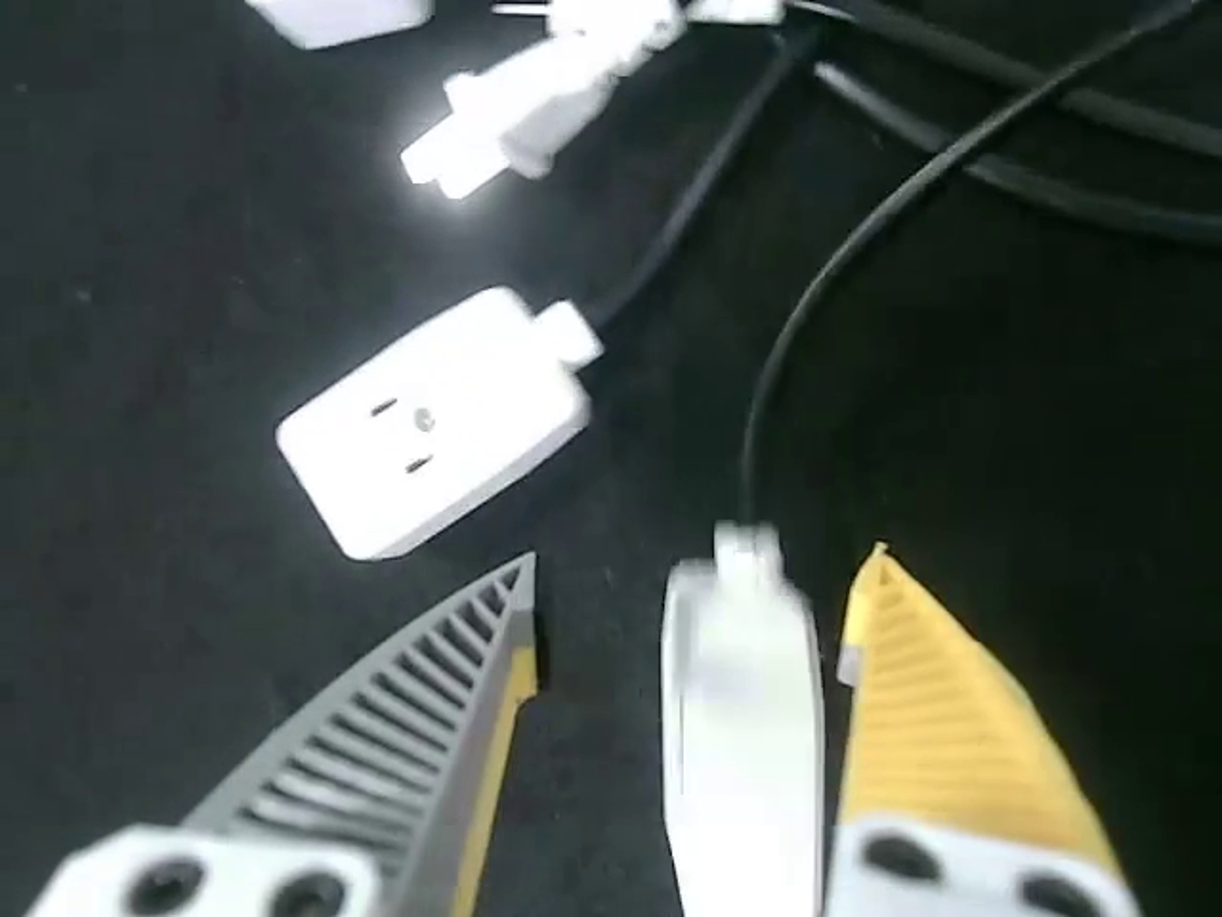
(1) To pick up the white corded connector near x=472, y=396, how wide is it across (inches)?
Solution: I'd say 1.2 in.
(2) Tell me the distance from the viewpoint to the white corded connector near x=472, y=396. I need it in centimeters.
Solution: It's 14.9 cm away.
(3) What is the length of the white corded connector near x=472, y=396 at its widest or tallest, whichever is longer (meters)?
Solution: around 0.056 m
